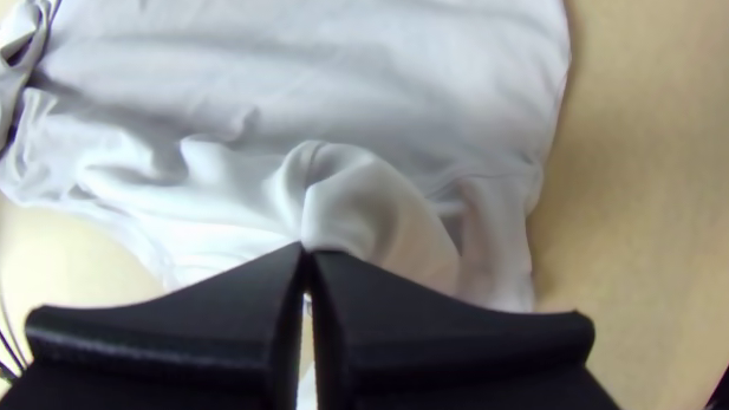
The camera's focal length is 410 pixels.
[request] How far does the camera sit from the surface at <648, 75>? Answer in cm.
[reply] 21.7 centimeters
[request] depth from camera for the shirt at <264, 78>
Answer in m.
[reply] 0.245 meters
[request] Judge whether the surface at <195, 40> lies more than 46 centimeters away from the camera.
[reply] nope
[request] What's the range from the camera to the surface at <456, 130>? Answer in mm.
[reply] 231 millimeters
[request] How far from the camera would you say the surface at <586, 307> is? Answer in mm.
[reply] 224 millimeters
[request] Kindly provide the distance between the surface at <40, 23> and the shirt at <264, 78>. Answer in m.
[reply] 0.264 meters
